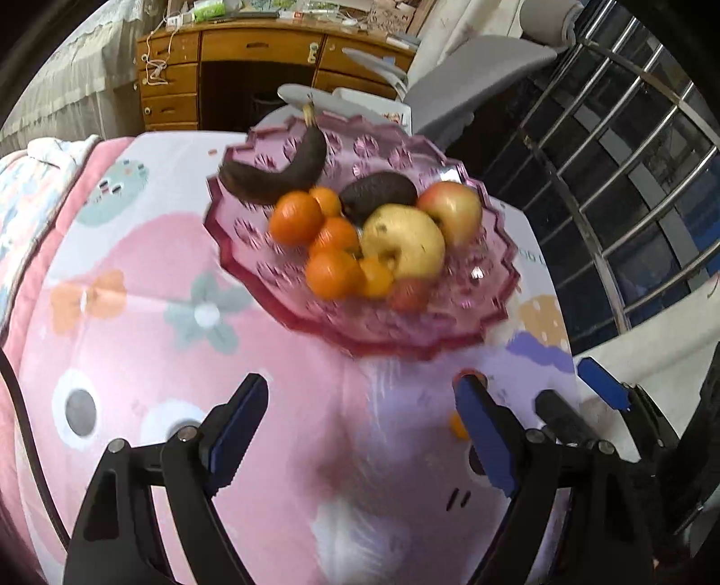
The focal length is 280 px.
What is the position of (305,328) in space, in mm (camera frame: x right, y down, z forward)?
(-28, 12, 145)

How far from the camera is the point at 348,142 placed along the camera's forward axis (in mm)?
275

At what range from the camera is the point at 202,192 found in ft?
0.809

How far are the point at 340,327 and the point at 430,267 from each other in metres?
0.093

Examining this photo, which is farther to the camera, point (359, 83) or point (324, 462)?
point (359, 83)

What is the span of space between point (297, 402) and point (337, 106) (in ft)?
1.425

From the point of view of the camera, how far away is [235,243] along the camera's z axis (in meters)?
0.162

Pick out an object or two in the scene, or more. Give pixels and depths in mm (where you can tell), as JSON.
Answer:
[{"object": "wooden desk", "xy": [252, 68]}, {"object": "dark banana", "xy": [279, 176], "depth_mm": 209}, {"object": "grey chair", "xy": [473, 86], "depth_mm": 369}, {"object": "avocado", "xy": [378, 191], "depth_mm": 237}, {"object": "small red fruit", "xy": [407, 295], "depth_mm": 194}, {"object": "pink glass fruit bowl", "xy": [473, 324]}]

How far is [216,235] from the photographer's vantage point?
155mm

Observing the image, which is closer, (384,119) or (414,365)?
(414,365)

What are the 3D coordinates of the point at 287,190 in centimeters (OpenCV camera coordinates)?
(-5.9, -9.5, 21.0)

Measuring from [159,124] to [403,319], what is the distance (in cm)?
146.2

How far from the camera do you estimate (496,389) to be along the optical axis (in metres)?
0.245

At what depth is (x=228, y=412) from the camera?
0.083 metres

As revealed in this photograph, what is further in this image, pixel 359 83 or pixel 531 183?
pixel 359 83

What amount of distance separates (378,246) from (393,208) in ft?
0.114

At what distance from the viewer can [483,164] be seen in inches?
29.98

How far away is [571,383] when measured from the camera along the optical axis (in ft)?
0.924
